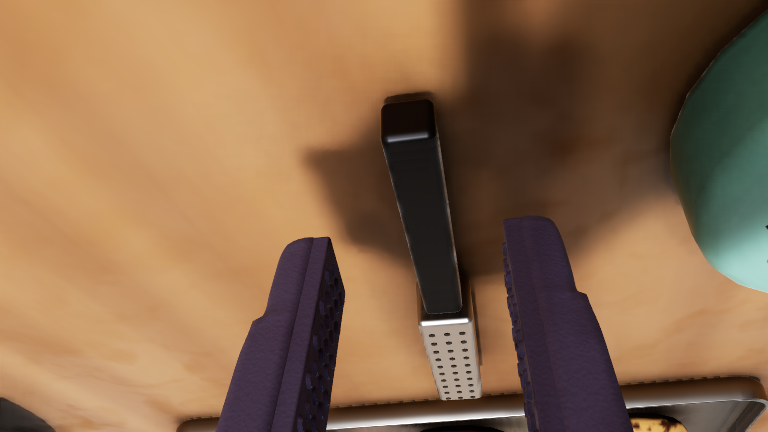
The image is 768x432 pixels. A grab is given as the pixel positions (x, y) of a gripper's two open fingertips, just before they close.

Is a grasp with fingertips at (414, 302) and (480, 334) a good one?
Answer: No

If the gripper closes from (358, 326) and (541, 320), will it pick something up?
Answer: Yes

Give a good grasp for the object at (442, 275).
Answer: [[379, 282], [503, 271]]

